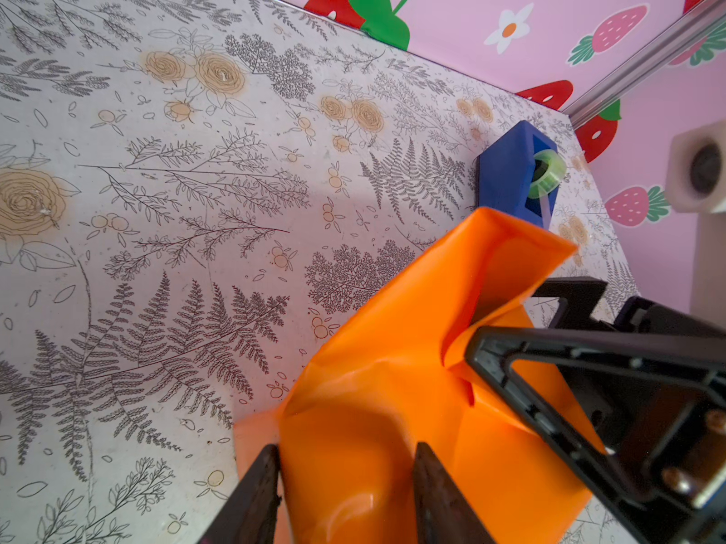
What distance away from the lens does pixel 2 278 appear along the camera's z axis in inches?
6.08

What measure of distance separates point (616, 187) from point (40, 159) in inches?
31.38

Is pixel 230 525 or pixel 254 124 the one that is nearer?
pixel 230 525

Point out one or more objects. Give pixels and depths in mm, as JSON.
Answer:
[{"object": "tape roll", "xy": [545, 177], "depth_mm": 330}]

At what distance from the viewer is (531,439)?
126 mm

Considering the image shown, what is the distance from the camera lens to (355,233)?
27.9 cm

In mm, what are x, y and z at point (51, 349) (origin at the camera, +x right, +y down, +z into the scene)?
(-170, 39, 155)

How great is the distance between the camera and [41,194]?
0.17m

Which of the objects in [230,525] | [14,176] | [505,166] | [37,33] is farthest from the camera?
[505,166]

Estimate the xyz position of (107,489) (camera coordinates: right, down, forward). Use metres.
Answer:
(-0.135, 0.107, 0.148)

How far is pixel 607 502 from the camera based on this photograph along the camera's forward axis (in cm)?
10.5

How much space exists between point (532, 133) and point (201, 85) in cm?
34.0

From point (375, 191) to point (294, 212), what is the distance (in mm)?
91

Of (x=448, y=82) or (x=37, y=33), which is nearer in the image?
(x=37, y=33)

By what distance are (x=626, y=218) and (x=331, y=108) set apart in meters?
0.58

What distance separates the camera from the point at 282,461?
0.09m

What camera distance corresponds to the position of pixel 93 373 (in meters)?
0.16

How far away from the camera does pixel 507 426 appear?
0.414ft
